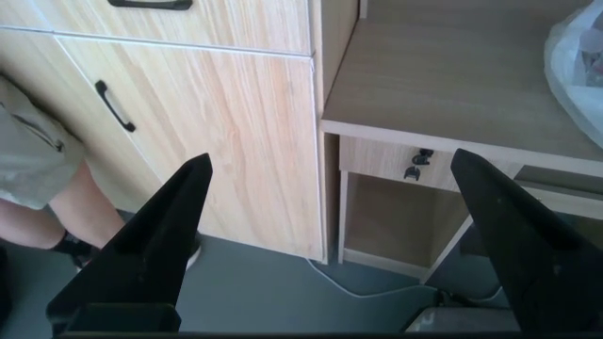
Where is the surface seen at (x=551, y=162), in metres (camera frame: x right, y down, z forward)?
(0.347, -0.018, 0.418)

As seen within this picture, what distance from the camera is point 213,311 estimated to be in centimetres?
100.4

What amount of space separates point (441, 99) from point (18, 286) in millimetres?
1515

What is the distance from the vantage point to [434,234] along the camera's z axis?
0.881 m

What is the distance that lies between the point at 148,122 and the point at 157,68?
0.170 m

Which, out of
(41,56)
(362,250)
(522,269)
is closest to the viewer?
(522,269)

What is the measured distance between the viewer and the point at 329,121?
1.579 feet

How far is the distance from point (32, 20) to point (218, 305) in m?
0.878

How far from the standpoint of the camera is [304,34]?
37.6 centimetres

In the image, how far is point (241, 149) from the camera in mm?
604

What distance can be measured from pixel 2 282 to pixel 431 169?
58.34 inches

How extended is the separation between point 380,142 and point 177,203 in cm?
43.2

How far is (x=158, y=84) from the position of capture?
522 mm

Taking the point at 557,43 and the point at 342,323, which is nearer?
the point at 557,43

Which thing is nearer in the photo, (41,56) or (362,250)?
(41,56)

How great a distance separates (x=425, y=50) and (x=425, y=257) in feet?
1.958

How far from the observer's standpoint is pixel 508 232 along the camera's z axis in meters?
0.095

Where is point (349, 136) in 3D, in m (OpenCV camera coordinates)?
(0.077, -0.063, 0.492)

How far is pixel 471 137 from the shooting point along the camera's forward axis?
43.9cm

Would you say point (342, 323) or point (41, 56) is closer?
point (41, 56)

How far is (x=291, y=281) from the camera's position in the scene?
1.041m

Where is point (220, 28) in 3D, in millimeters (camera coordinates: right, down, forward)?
(-107, -196, 405)

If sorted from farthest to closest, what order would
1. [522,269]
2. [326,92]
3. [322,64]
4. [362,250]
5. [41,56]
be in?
[362,250] → [41,56] → [326,92] → [322,64] → [522,269]
